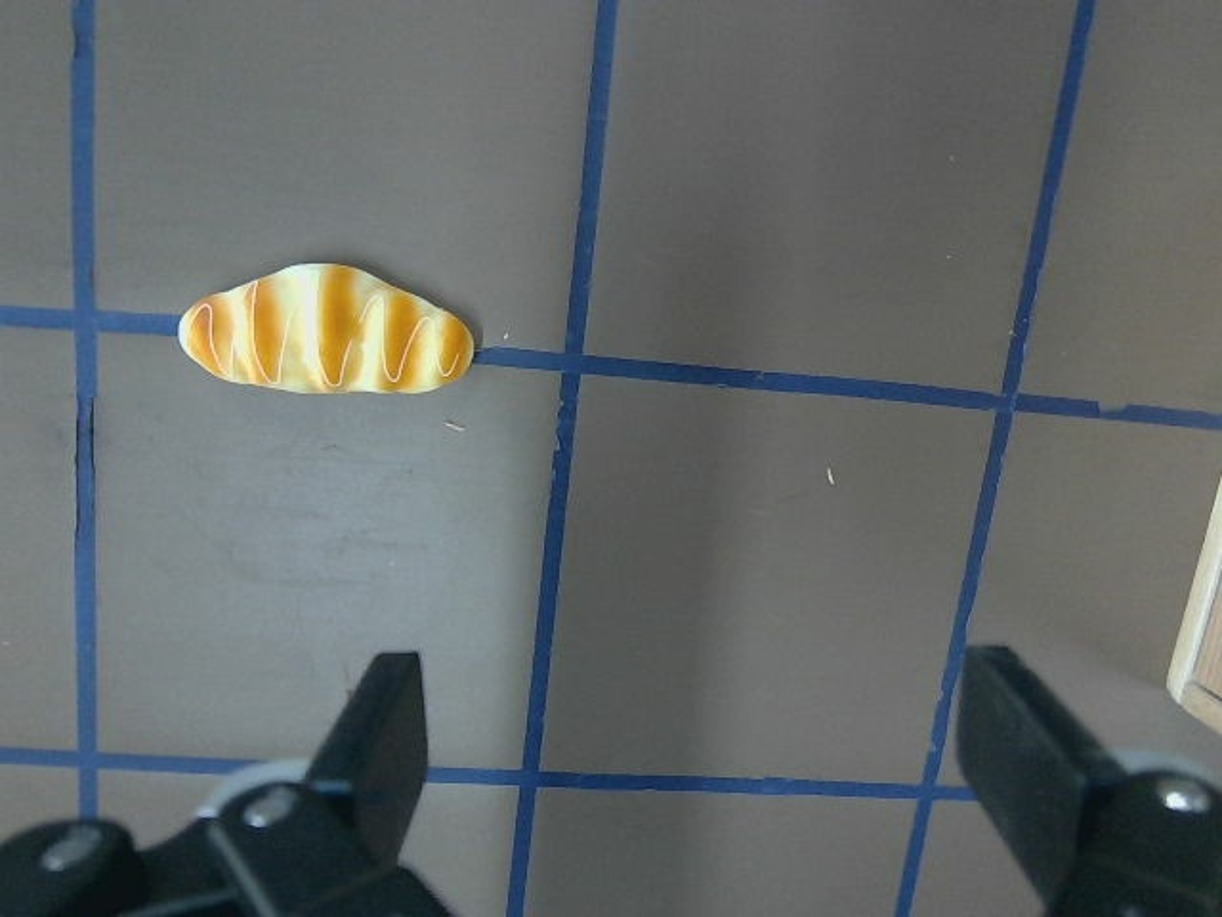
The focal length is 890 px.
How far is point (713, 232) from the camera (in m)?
0.453
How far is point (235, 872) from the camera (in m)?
0.089
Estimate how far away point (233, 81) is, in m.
0.417
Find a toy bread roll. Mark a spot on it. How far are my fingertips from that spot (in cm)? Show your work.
Where the fingertips would meet: pixel (690, 672), depth ≈ 15.9 cm
Toy bread roll: pixel (327, 331), depth ≈ 41.2 cm
Ahead = object depth - fingertip depth = 41.2 - 15.9 = 25.3 cm
Right of the fingertips ≈ -14.9 cm
Down from the fingertips ≈ -9.6 cm
Total distance = √(ahead² + right² + down²) = √(25.3² + (-14.9)² + (-9.6)²) = 30.9 cm
